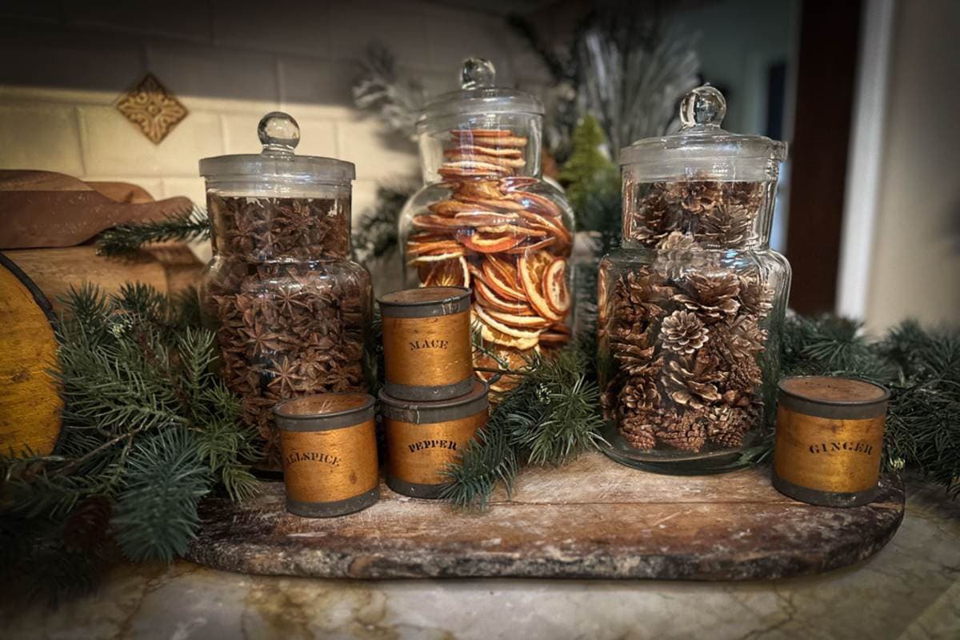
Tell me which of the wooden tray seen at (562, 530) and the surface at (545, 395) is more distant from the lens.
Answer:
I think the surface at (545, 395).
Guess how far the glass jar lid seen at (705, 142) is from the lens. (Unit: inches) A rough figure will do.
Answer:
It's roughly 22 inches from the lens.
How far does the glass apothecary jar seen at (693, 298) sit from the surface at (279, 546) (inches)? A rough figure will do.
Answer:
Just about 13 inches.
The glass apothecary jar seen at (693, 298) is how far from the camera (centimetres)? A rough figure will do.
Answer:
The glass apothecary jar seen at (693, 298) sits about 55 centimetres away.
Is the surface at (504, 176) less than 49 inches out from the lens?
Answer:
yes
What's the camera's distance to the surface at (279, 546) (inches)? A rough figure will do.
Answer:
20 inches or so.
